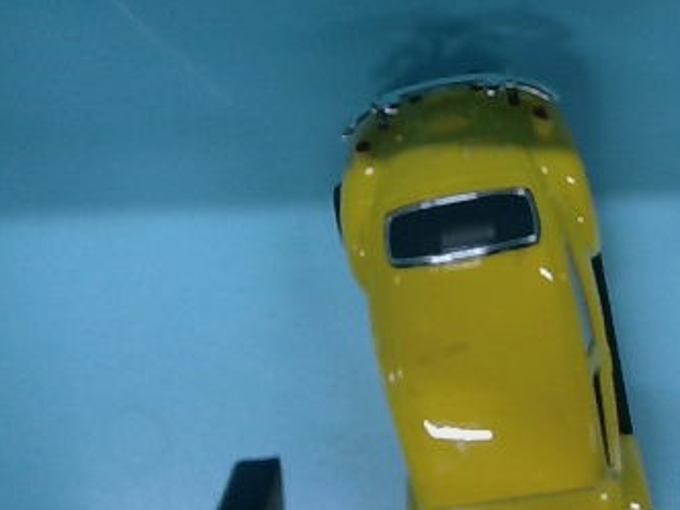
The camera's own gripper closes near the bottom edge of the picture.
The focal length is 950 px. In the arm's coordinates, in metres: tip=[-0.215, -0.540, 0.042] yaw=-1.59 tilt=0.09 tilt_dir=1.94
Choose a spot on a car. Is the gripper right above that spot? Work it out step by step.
Car: at (494, 384)
Going straight down, the gripper lands at: (482, 487)
Offset right in the image: about 0.003 m
Offset up in the image: about 0.019 m
Image right, in the arm's axes = (cos(yaw), sin(yaw)) = (cos(-1.59), sin(-1.59)) = (-0.019, -1.000)
Image up, in the arm's axes = (-sin(yaw), cos(yaw)) = (1.000, -0.019)
Move = offset right * image right + offset up * image up = 0.003 * (-0.019, -1.000) + 0.019 * (1.000, -0.019) = (0.019, -0.003) m
Goal = tip + move = (-0.215, -0.540) + (0.019, -0.003) = (-0.196, -0.543) m
Distance to move = sqrt(0.019^2 + (-0.003)^2) = 0.019 m
Lined up (within 0.02 m)? 0.019 < 0.02, so yes
